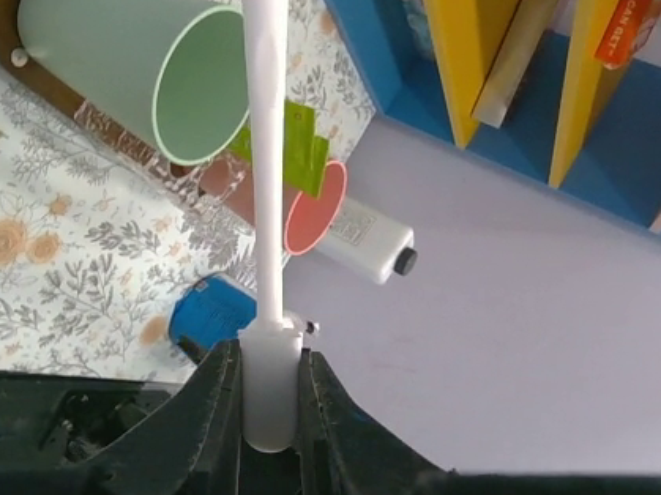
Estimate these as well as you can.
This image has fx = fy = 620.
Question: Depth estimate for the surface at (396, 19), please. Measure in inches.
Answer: About 32.2 inches.

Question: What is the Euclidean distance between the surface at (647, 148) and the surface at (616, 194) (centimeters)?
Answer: About 6.9 centimeters.

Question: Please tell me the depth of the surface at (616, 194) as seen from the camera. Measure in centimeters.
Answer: About 82.1 centimeters.

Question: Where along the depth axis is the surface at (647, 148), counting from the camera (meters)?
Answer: About 0.822 meters.

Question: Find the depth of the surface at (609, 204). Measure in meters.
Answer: About 0.821 meters.

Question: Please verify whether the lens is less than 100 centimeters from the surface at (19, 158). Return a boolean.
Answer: True

